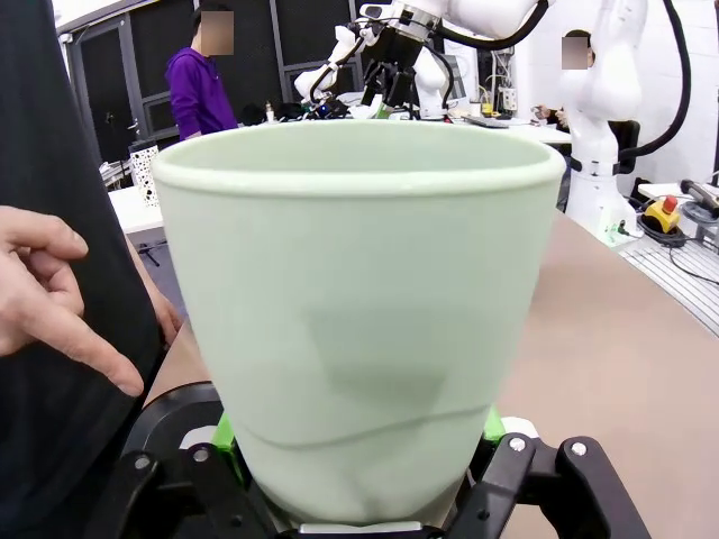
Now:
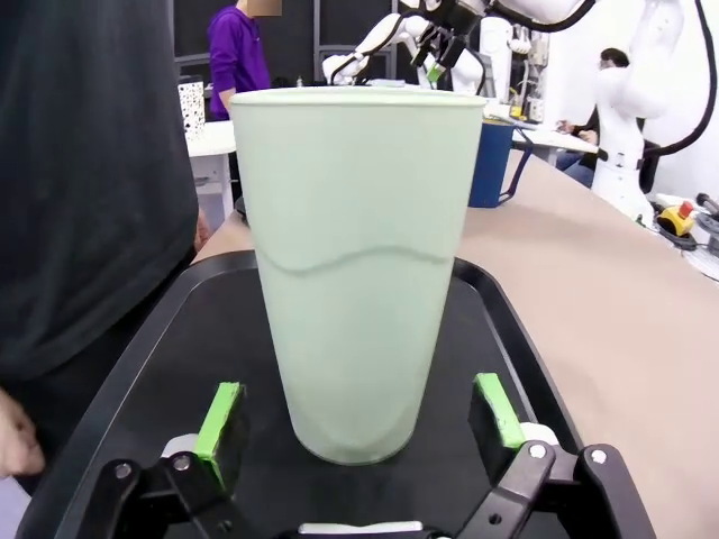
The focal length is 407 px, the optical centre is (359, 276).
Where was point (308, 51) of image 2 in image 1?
[272, 74]
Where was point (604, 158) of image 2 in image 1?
[578, 169]
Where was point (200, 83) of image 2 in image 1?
[154, 147]
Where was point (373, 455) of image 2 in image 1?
out of view
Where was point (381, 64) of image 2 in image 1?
[349, 76]
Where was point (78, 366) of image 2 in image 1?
[70, 505]
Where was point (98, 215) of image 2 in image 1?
[52, 371]
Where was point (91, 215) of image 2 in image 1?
[45, 373]
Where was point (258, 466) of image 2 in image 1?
out of view
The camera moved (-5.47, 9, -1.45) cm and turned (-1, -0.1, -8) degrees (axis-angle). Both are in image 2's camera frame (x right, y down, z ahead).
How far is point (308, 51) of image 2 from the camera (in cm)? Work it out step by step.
In image 1: (272, 74)
Lens distortion: too large to triangulate
Depth by eye ≈ 392.5 cm
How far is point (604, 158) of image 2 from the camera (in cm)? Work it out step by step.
In image 1: (578, 169)
Lens distortion: too large to triangulate
Depth by eye ≈ 79.3 cm
